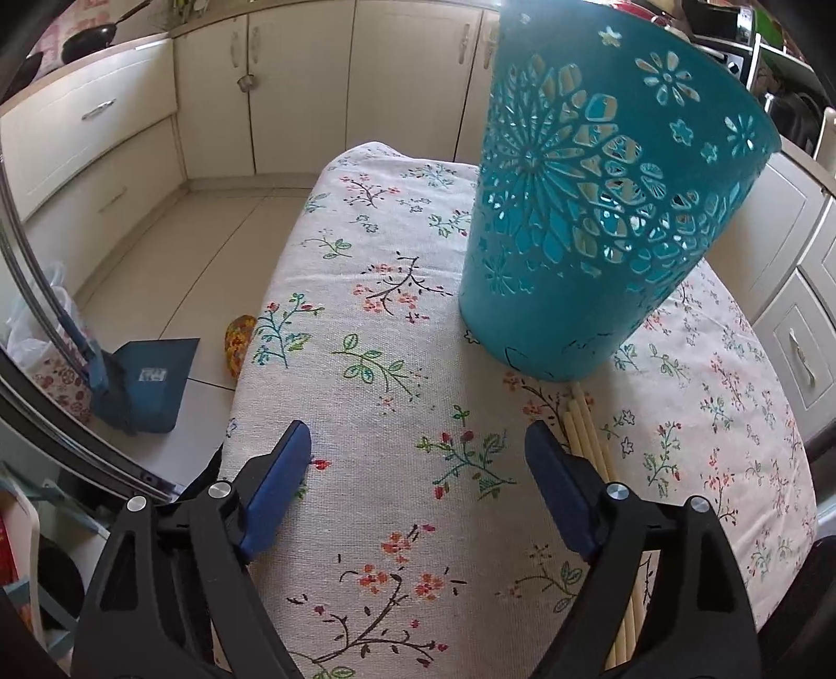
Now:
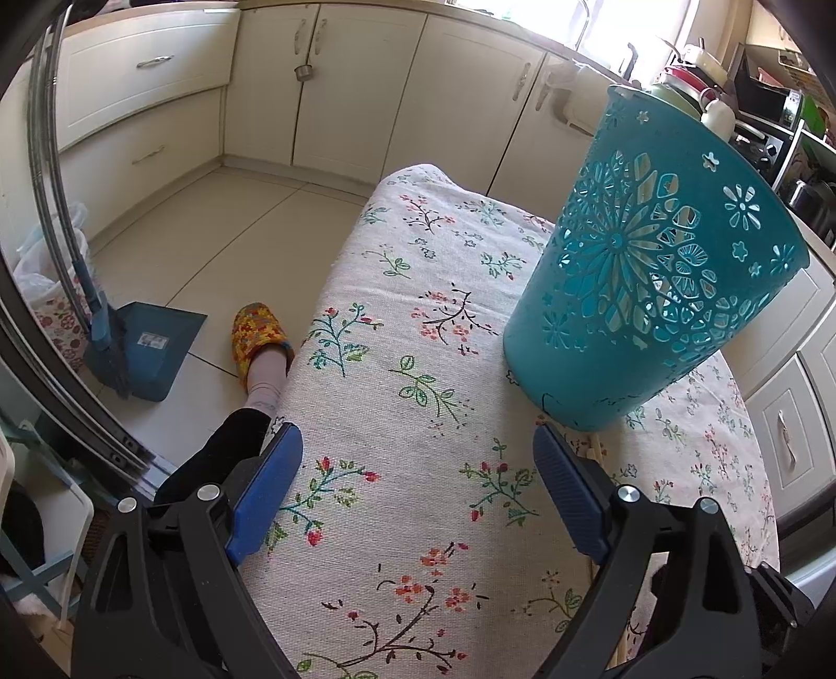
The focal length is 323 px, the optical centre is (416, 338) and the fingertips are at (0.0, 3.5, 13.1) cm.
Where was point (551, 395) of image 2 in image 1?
[513, 348]
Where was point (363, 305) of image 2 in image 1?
[303, 293]
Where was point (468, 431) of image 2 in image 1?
[422, 401]
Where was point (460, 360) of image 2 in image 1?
[408, 329]
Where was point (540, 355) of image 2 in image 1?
[490, 307]
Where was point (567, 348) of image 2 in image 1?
[513, 292]
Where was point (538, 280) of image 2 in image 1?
[474, 226]
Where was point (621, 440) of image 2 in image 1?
[610, 385]
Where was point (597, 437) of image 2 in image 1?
[578, 386]
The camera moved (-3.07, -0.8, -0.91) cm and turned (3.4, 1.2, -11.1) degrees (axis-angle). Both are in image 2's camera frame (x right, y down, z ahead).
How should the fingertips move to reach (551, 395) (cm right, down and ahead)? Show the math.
In image 1: (513, 348)
Lens distortion: too large to triangulate
Depth by eye: about 15.8 cm
Right of the camera: about 7.1 cm
Down from the camera: about 3.0 cm
Offset = (right, down, depth) - fingertips = (7.1, 3.0, 15.8) - (0.0, 3.5, 13.1) = (7.1, -0.5, 2.7) cm
Between the fingers? no
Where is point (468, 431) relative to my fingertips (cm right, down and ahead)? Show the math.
In image 1: (422, 401)
Lens distortion: small
With the camera's turn undone = (422, 401) rotated by (-3.4, -1.2, 11.1) degrees = (401, 420)
Shift in x = 401 - 468 = -67 px
Pixels from centre = 401 - 416 = -15 px
Depth = (focal length * move right - pixels from centre * move ahead) / shift = (323 * (-3.07) - (-15) * (-0.91)) / (-67) = (-991.61 - 13.65) / (-67) = -1005.26 / (-67) = 15.0 cm
Right of the camera: about 2.5 cm
Down from the camera: about 4.5 cm
Offset = (right, down, depth) - fingertips = (2.5, 4.5, 15.0) - (0.0, 3.5, 13.1) = (2.5, 1.0, 1.9) cm
Between the fingers? no
